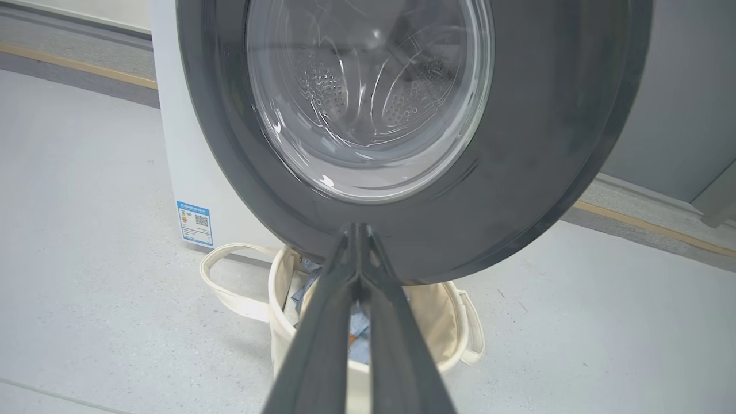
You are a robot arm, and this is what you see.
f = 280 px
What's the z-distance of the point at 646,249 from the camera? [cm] 128cm or so.
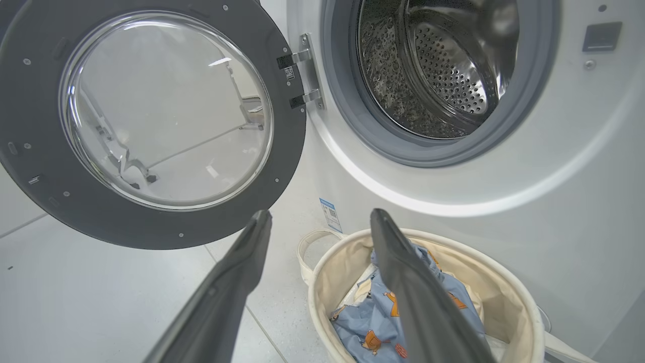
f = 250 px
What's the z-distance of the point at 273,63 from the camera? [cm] 45cm or so.
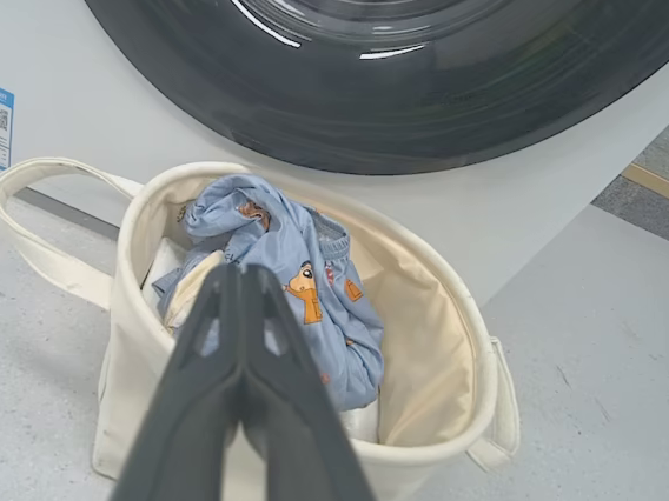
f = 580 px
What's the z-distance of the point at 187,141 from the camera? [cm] 56cm or so.
